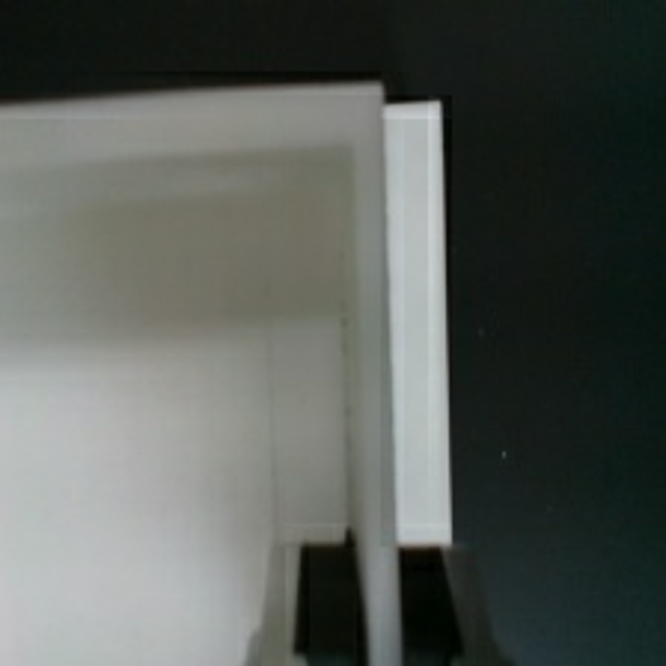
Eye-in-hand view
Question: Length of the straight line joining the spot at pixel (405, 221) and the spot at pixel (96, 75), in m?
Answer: approximately 0.113 m

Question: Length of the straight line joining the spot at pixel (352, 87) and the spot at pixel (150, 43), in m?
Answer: approximately 0.074 m

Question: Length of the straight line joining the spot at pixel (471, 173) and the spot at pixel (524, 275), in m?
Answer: approximately 0.032 m

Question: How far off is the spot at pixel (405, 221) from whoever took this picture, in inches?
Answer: approximately 6.2 in

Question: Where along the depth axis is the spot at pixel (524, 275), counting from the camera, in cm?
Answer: approximately 19.0 cm

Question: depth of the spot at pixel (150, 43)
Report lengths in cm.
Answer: approximately 17.0 cm

